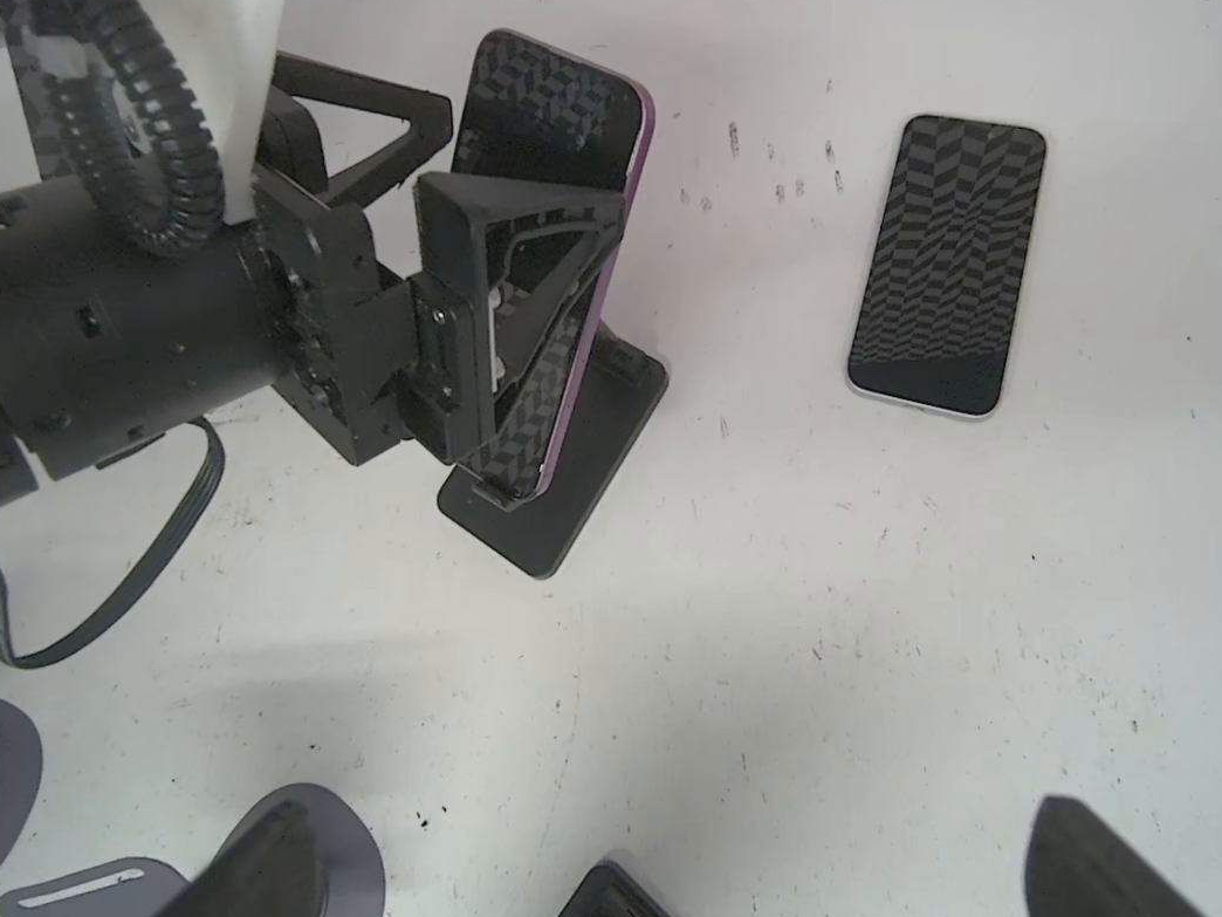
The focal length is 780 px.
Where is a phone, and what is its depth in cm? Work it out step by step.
Position in the image: (935, 323)
Edges: (919, 405), (973, 121)
Apparent size = √((973 - 919)² + (405 - 121)²) = 289 px
True size ≈ 15.2 cm
Depth = focal length · true size / apparent size = 780 · 15.2 / 289 = 41.0 cm
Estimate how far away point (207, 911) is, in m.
0.072
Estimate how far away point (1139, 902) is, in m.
0.072
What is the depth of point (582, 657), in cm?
35.8
